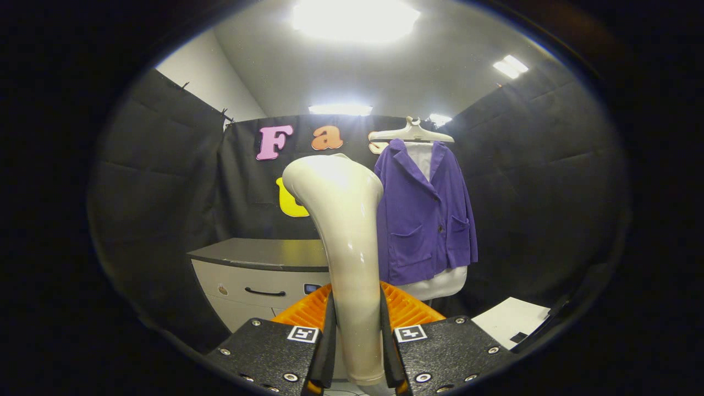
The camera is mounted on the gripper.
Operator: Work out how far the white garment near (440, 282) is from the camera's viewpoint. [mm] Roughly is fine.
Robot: 550
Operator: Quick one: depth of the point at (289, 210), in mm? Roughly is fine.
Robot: 1124
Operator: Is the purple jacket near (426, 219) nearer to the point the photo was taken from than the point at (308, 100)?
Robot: yes
